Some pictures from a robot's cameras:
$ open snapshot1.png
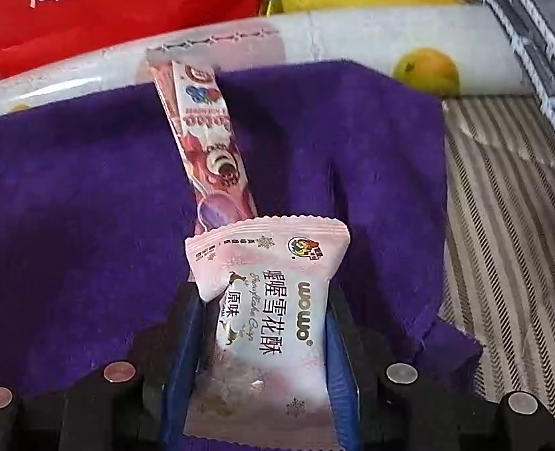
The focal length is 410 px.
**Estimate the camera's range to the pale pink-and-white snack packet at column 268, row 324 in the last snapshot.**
10.2 cm

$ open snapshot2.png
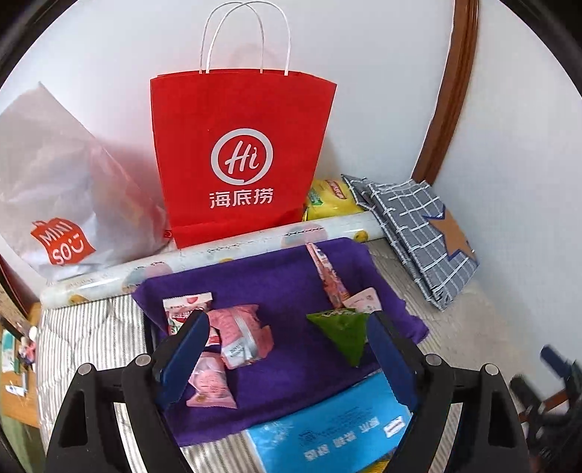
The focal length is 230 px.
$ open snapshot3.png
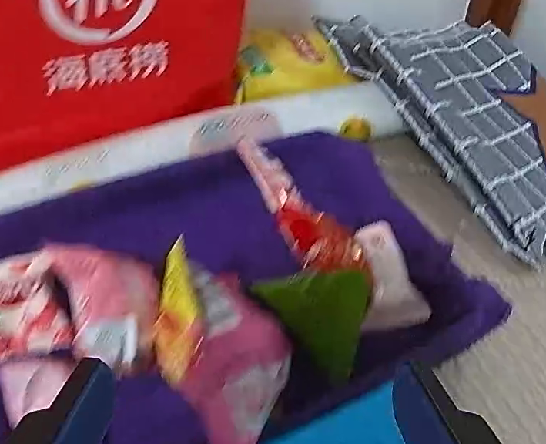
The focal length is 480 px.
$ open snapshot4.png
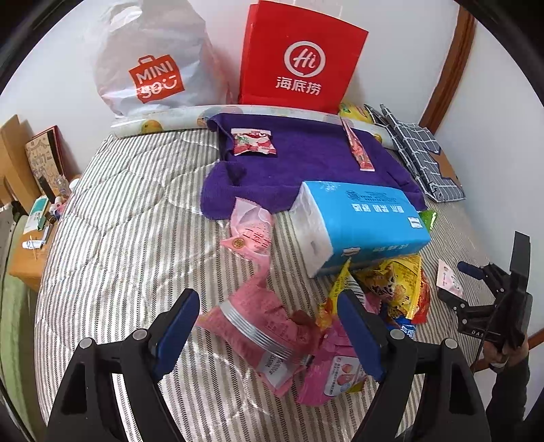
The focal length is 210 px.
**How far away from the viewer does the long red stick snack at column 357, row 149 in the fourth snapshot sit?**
34.8 cm

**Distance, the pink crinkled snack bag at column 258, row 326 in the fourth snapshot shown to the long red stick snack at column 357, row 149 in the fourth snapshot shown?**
36.1 cm

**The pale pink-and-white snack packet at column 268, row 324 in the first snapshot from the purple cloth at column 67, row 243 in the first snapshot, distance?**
13.3 cm

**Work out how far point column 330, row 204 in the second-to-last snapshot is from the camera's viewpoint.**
37.4 cm

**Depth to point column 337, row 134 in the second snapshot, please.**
46.2 cm

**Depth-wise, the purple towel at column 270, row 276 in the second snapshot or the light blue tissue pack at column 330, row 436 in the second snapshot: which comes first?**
the light blue tissue pack

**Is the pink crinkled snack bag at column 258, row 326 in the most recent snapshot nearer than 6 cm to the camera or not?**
no

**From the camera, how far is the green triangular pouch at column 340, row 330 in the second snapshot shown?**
24.7 cm

